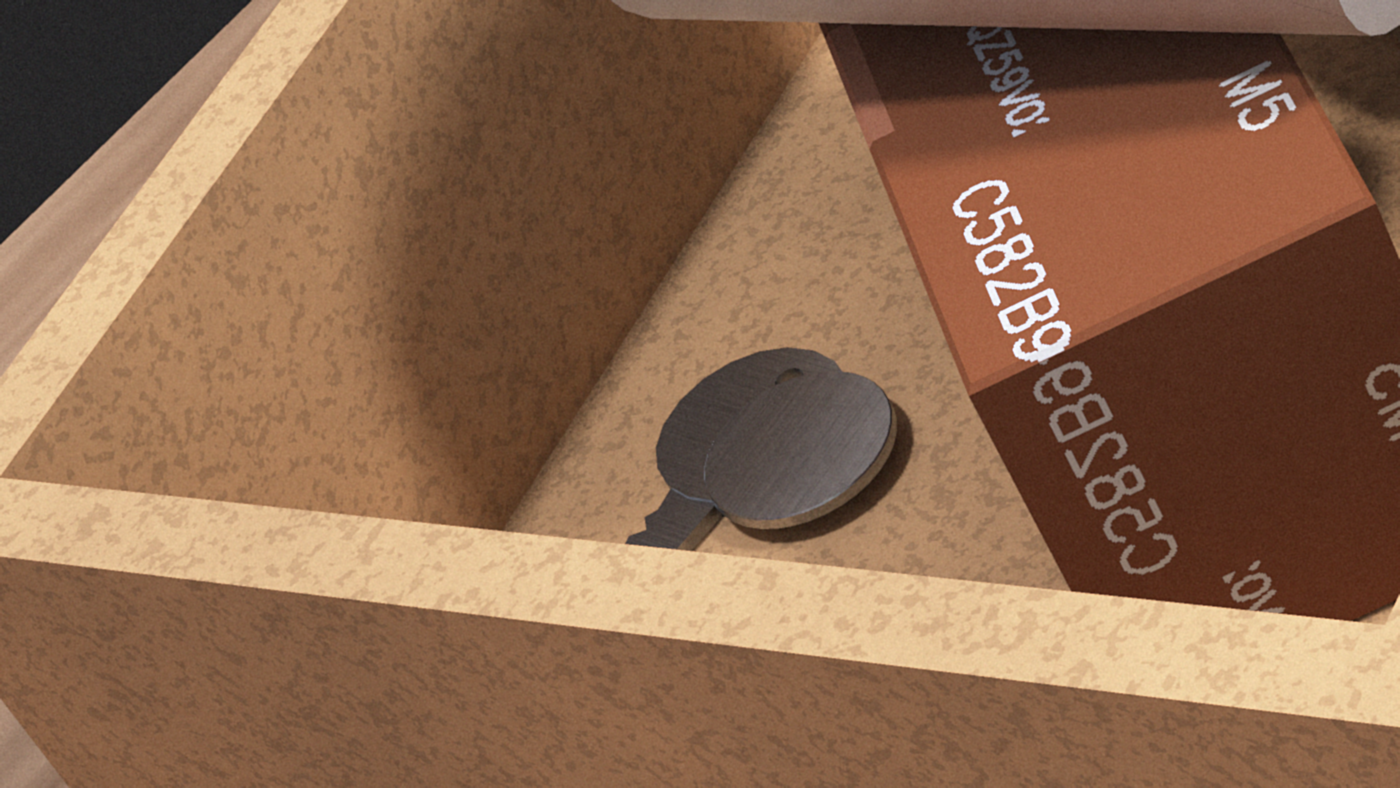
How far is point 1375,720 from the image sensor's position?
0.377 m

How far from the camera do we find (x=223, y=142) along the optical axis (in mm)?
522

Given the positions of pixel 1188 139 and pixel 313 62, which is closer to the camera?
pixel 1188 139

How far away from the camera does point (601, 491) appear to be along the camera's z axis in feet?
1.844

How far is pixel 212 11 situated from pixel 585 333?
1.891 m

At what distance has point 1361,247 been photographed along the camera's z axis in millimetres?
457

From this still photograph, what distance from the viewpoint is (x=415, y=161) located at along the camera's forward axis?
0.546 meters

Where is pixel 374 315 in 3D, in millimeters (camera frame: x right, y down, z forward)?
(-41, -10, 542)

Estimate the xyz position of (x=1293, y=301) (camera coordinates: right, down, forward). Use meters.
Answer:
(0.064, -0.010, 0.459)

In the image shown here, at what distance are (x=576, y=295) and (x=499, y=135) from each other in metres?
0.027

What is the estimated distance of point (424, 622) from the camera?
1.460 feet

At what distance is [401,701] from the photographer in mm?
461

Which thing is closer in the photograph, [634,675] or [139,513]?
[634,675]

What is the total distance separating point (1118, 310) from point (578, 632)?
7.1cm

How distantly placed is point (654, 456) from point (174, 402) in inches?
2.98

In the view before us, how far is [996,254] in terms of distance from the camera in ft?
1.550

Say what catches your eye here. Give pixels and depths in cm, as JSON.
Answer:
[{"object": "coin", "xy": [800, 449], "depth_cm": 54.3}]

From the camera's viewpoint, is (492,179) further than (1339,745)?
Yes
